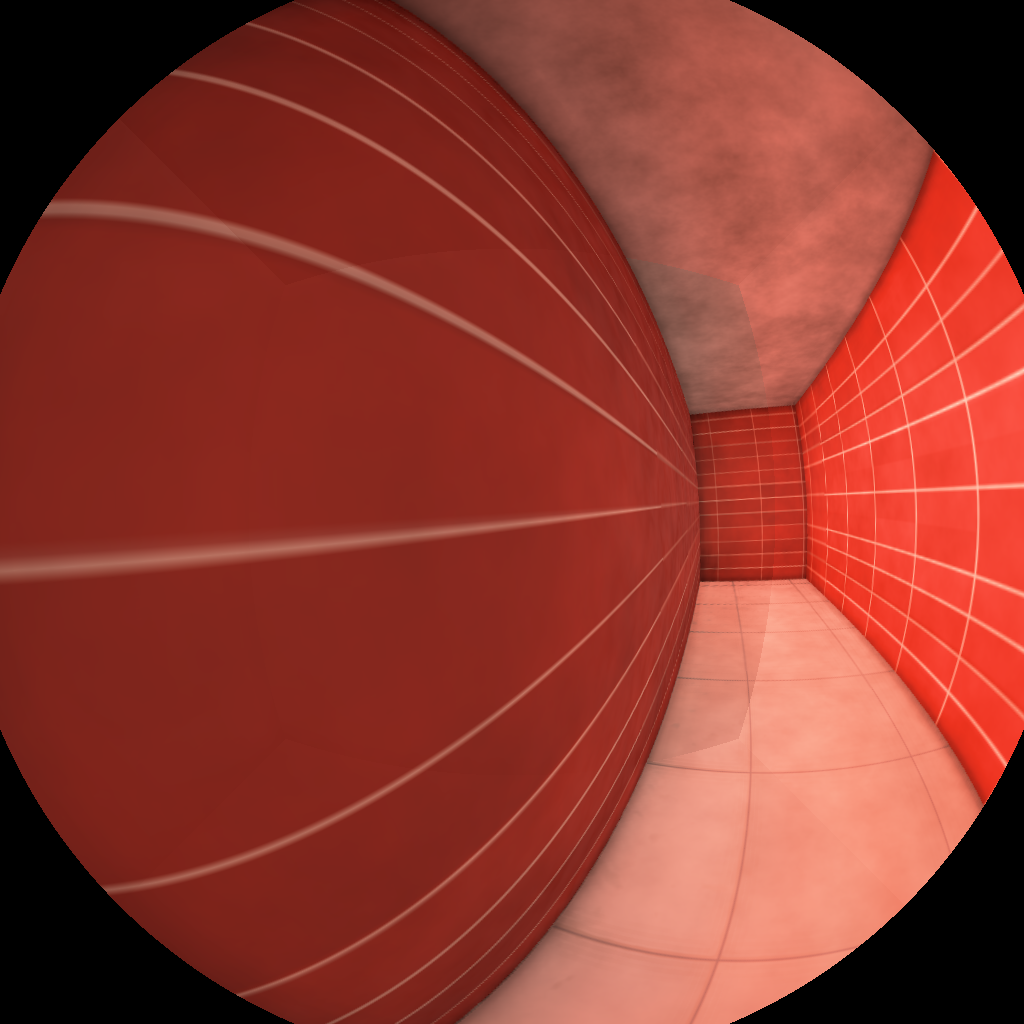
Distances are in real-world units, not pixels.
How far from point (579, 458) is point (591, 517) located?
35 millimetres

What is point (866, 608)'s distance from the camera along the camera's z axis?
551mm

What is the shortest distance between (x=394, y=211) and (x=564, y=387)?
12.1 centimetres

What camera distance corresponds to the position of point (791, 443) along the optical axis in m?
1.24

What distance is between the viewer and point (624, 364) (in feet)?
0.99

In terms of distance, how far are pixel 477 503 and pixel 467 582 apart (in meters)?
0.03

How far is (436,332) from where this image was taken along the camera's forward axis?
0.304 ft

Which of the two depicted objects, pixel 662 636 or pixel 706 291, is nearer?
pixel 662 636

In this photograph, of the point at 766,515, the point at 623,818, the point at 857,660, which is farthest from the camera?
the point at 766,515

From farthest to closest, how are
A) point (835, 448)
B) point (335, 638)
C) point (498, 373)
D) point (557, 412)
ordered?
point (835, 448)
point (557, 412)
point (498, 373)
point (335, 638)

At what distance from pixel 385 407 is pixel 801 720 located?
77.3cm

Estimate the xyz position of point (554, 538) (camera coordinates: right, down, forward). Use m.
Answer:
(0.019, 0.012, 0.150)

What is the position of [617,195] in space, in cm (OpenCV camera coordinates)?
(15.5, -46.6, 31.9)

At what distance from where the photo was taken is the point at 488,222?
0.12 meters

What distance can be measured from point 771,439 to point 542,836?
182.5 centimetres

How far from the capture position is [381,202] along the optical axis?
0.227ft

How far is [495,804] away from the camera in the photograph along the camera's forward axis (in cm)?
10.2

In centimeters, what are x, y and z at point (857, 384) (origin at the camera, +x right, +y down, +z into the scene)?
(98.6, -36.4, 53.7)

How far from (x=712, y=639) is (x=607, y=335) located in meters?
0.96

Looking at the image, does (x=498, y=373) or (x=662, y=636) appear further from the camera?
(x=662, y=636)

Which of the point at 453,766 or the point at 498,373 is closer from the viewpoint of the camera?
the point at 453,766

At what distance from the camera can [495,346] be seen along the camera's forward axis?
119mm

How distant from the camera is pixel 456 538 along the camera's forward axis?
0.10 metres
